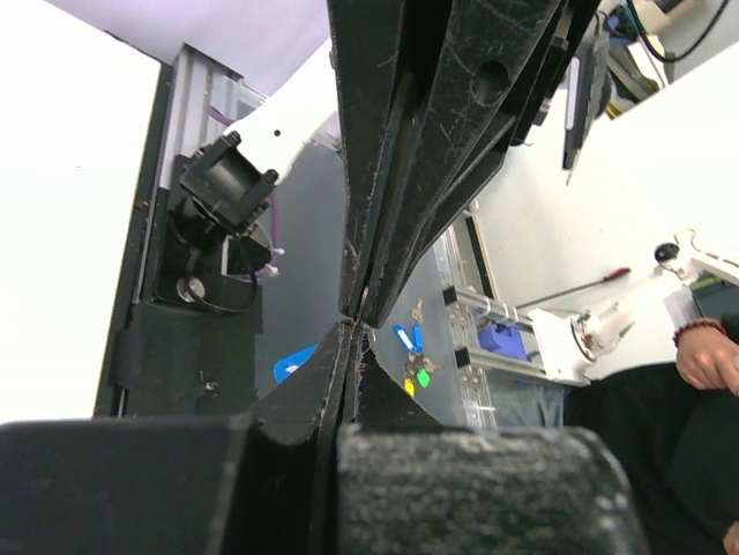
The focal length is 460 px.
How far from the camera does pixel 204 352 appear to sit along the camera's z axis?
0.477 metres

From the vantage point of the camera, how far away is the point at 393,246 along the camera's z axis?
131mm

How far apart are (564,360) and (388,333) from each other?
0.447 meters

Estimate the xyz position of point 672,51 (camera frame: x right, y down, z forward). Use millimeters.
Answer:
(1594, -1205, 2341)

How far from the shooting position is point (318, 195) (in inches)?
28.11

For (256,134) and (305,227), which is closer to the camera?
(256,134)

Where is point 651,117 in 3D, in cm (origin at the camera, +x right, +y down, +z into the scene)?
(135.8, -78.8, 214.1)

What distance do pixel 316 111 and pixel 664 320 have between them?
2.020m

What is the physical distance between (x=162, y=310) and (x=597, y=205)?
2281 millimetres

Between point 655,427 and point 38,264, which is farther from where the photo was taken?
point 655,427

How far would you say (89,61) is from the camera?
53.0 cm

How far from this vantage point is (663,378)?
977 mm

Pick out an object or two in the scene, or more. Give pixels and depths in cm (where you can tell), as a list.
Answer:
- silver key (417, 310): 75.5 cm
- blue keyring (402, 338)

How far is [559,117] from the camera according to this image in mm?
2478

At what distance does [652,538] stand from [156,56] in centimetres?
121.1

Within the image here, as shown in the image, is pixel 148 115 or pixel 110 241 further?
pixel 148 115

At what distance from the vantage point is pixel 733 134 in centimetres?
187.9

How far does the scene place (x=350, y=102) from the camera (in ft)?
0.374
